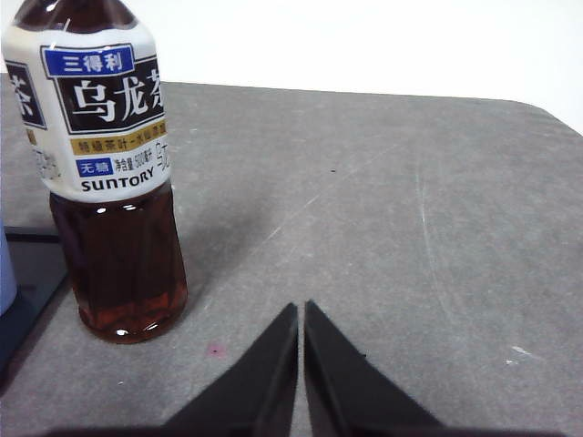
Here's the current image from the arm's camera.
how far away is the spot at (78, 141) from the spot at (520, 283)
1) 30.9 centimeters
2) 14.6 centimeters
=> 1
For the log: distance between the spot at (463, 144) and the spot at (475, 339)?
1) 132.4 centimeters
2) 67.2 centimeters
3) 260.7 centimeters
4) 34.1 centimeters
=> 4
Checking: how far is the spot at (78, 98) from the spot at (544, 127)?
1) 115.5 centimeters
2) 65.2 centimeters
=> 2
